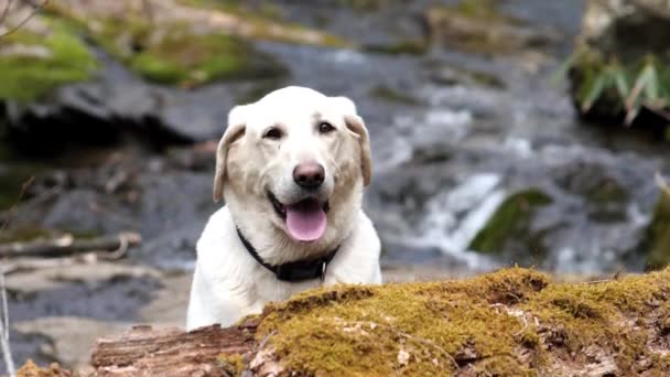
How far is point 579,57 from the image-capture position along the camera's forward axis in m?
13.7

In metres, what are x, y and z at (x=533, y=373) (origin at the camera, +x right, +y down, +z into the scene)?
(0.65, 0.60, 2.73)

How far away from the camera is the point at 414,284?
3.07m

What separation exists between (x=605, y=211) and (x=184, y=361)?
8.43m

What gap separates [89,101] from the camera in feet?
46.3

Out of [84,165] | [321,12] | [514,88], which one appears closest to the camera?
[84,165]

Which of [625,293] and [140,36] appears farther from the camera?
[140,36]

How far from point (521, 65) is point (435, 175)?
28.9ft

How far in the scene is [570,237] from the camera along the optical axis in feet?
32.6

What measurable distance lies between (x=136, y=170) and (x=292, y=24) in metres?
11.3

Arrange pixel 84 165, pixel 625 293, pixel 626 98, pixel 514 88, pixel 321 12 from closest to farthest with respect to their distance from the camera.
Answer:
1. pixel 625 293
2. pixel 626 98
3. pixel 84 165
4. pixel 514 88
5. pixel 321 12

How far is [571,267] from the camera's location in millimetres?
9594

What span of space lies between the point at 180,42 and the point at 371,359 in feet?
54.3

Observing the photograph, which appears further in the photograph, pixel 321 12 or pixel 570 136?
pixel 321 12

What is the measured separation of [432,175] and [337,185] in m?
8.54

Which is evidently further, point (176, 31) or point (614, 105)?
point (176, 31)

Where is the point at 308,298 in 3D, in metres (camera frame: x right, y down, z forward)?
(-0.09, 0.37, 2.85)

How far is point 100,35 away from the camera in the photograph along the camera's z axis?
18.5 m

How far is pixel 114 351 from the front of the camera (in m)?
2.86

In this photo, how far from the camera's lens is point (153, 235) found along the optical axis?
11.2 metres

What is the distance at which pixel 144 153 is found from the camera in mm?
13891

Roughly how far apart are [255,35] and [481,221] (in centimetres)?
1136

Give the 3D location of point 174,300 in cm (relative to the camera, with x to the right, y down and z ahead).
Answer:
(-165, 115, 863)
